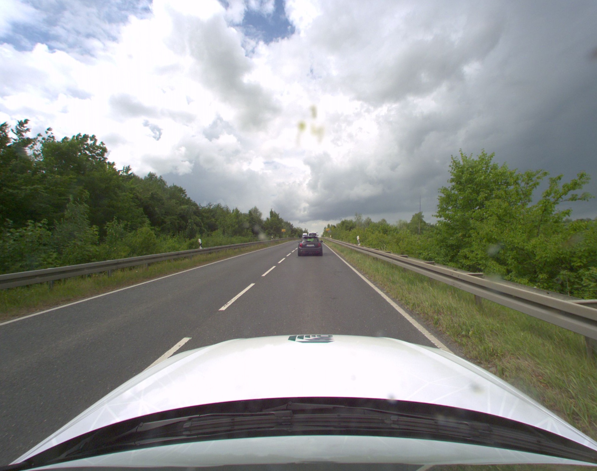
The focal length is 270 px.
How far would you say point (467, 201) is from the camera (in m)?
9.93

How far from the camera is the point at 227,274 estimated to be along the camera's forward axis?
426 inches

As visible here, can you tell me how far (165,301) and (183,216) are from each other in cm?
4767

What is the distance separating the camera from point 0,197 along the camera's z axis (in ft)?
43.5

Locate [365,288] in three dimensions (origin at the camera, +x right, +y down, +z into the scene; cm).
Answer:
(185, 143, 744)

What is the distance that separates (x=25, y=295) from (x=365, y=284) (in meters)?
8.51

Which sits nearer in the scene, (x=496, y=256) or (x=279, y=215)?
(x=496, y=256)

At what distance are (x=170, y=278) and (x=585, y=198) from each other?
469 inches

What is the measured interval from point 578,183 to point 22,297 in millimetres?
12625

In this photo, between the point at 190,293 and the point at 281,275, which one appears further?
the point at 281,275

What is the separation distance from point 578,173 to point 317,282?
6758 millimetres

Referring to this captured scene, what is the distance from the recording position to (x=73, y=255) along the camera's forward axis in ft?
34.4

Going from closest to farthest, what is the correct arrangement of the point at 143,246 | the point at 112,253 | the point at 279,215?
1. the point at 112,253
2. the point at 143,246
3. the point at 279,215

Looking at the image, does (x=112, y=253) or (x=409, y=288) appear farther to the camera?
(x=112, y=253)

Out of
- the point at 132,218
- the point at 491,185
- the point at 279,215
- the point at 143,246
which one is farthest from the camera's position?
the point at 279,215

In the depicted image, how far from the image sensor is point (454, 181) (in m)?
10.2

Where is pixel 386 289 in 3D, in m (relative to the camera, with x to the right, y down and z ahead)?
(2.29, 1.39, 6.97)

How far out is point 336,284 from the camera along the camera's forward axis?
8051 millimetres

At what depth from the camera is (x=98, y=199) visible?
2161 centimetres

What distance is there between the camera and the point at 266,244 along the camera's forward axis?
125ft

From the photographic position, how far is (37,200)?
14.3 metres

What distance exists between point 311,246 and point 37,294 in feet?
44.8

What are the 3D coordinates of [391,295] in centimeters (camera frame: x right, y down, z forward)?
(225, 142, 651)
